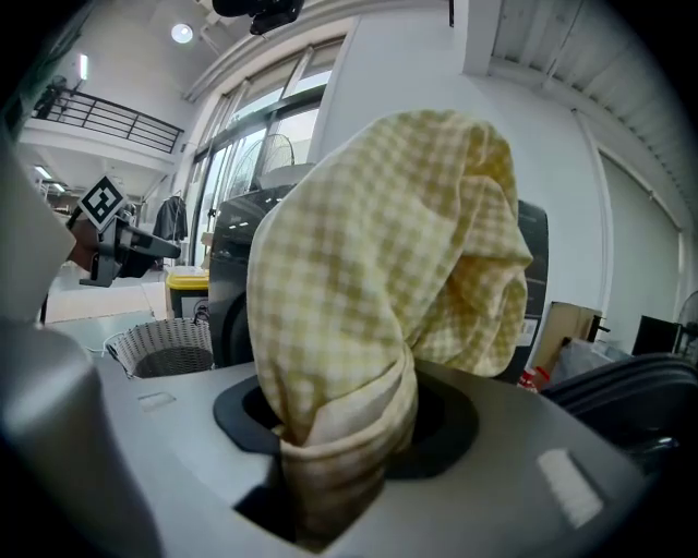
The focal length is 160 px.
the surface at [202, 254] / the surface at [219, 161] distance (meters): 1.55
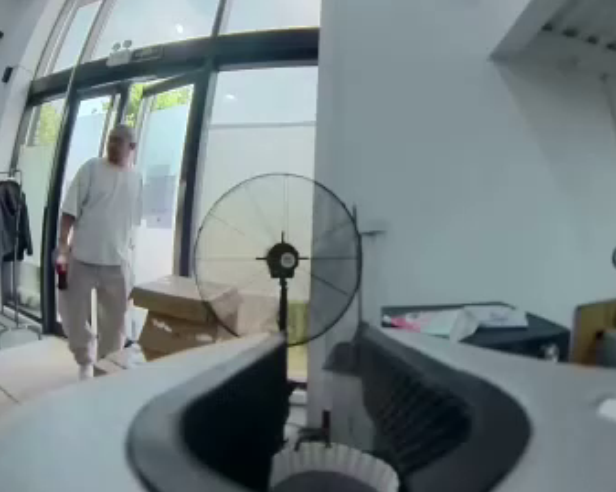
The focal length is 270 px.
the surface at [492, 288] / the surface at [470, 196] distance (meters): 0.54
